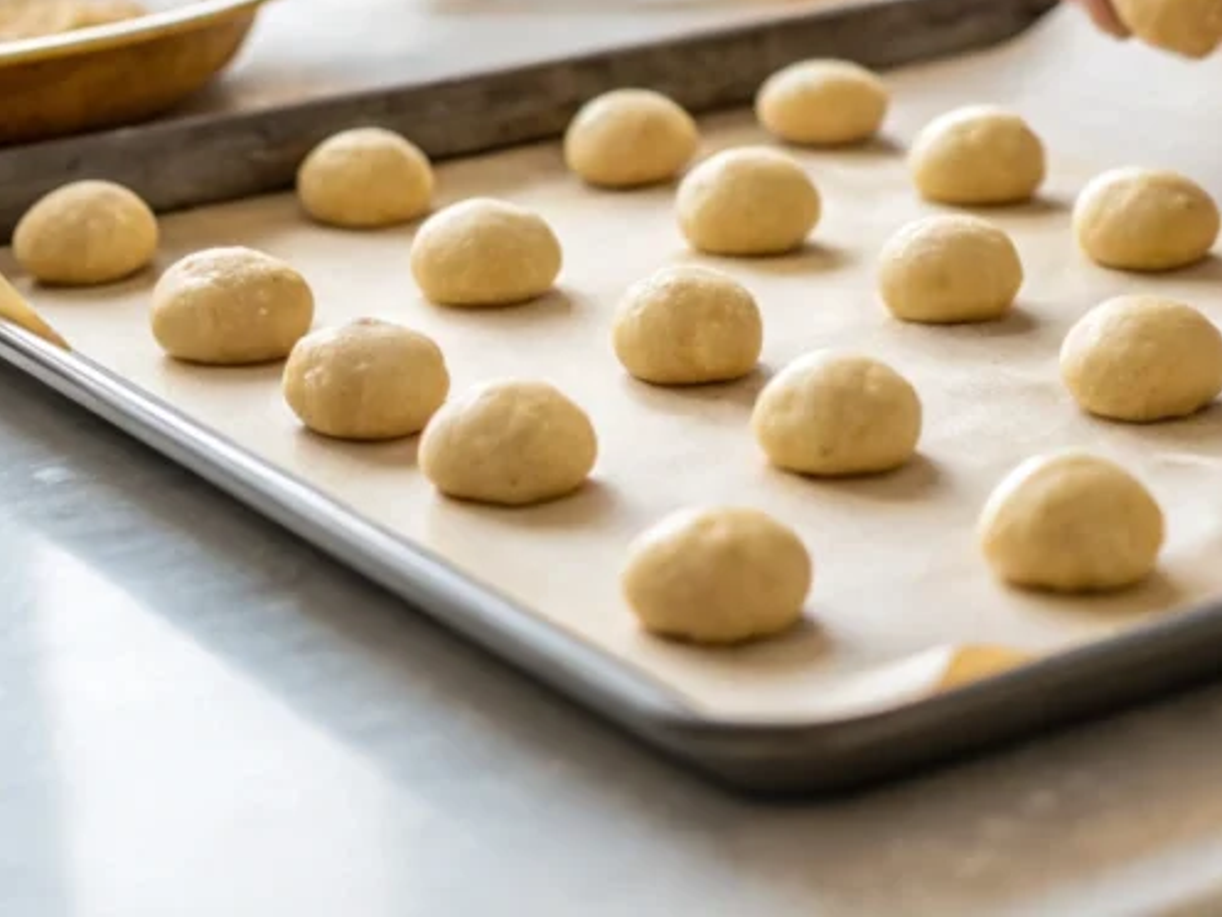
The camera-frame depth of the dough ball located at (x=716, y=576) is 35.3 inches.
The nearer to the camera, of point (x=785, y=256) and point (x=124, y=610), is point (x=124, y=610).
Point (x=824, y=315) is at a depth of 44.9 inches.
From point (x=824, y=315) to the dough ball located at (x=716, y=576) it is 9.8 inches.
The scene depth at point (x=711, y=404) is 41.9 inches.
